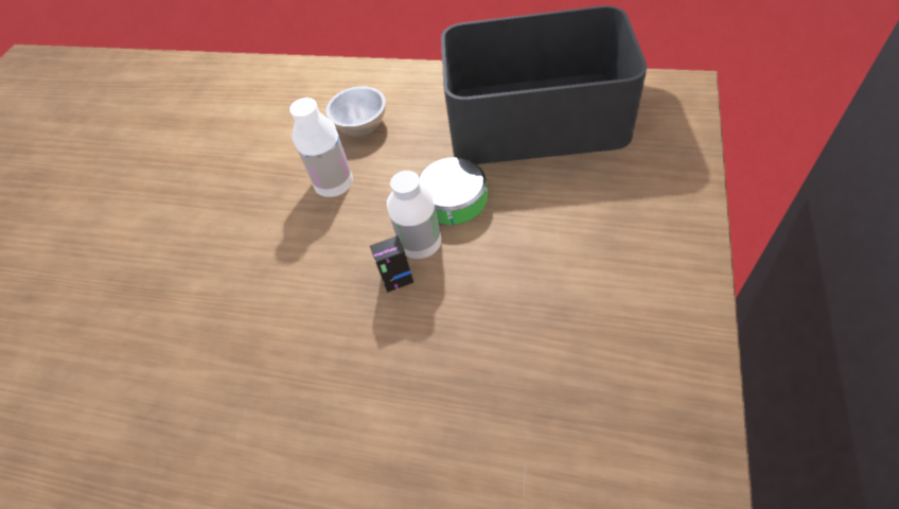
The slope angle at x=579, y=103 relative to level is 90°.
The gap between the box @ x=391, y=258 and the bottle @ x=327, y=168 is 14.6 cm.
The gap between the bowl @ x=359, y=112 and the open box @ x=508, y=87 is 8.6 cm.
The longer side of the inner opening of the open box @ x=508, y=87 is 22.8 cm.
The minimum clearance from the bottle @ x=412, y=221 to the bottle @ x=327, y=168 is 10.9 cm.
